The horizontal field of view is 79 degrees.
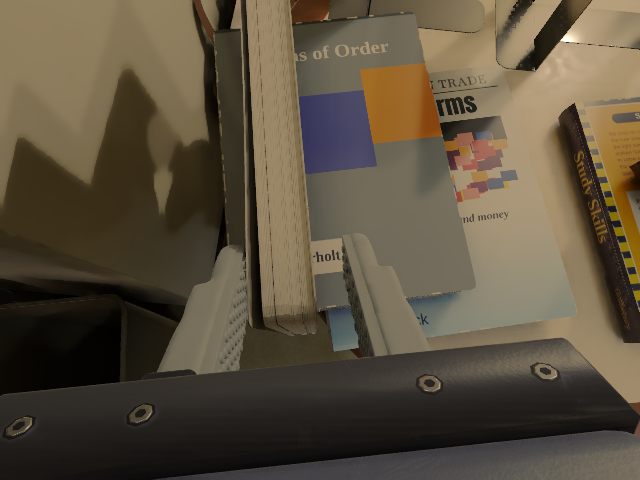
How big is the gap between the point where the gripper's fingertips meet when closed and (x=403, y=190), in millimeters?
190

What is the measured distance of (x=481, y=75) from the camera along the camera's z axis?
388mm

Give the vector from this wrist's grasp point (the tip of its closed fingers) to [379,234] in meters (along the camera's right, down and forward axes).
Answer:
(0.058, -0.013, 0.155)

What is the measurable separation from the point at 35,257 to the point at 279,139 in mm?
315

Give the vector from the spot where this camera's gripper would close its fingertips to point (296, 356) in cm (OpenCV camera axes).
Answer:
(-3.8, 22.9, 63.4)

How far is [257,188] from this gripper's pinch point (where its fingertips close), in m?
0.03

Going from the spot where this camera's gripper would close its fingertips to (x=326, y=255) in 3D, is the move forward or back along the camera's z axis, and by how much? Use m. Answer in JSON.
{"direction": "forward", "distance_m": 0.150}

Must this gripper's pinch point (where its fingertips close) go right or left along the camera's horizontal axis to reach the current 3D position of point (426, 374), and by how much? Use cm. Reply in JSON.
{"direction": "right", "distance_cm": 2.9}

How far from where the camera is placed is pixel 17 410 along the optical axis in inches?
2.77

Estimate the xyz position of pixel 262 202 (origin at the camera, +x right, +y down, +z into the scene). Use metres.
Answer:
(-0.023, -0.015, 0.157)

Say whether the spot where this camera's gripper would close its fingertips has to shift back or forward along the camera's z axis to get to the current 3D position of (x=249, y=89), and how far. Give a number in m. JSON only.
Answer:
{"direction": "forward", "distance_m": 0.020}

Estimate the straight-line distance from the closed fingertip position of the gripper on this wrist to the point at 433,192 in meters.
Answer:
0.20

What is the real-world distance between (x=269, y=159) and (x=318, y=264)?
0.16 meters

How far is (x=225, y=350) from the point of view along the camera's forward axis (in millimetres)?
106

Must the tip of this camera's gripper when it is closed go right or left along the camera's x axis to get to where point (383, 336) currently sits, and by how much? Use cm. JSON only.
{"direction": "right", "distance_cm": 2.6}

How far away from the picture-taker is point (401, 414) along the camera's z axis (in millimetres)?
64

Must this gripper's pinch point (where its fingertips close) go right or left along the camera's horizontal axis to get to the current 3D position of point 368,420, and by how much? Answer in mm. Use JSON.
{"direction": "right", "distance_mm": 18}

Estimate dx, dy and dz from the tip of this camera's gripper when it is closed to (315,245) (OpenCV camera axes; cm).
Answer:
(0.6, -0.4, 15.2)

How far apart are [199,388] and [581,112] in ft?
1.46

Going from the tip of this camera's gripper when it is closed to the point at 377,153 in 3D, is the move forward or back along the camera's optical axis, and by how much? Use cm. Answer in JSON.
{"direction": "forward", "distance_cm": 17.4}
